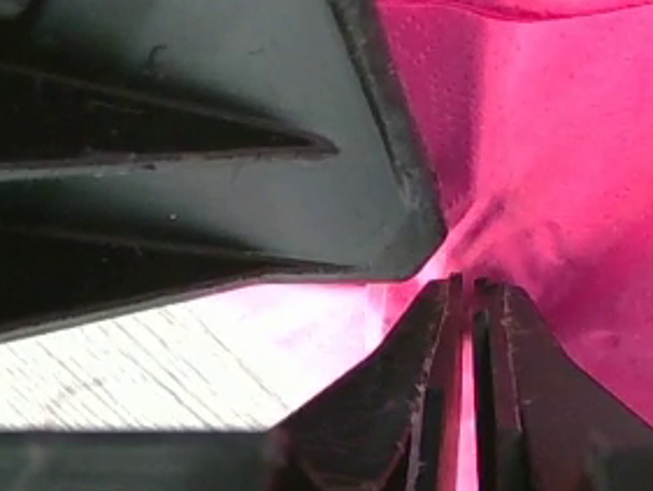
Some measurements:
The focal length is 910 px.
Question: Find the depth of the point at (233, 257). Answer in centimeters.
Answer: 12.4 cm

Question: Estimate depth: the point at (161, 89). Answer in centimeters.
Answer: 9.6 cm

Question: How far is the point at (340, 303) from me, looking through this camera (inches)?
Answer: 6.4 in

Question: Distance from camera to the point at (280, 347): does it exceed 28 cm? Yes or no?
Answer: no

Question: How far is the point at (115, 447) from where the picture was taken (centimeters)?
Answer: 3.7 cm

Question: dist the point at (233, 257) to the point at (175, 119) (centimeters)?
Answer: 3.0 cm

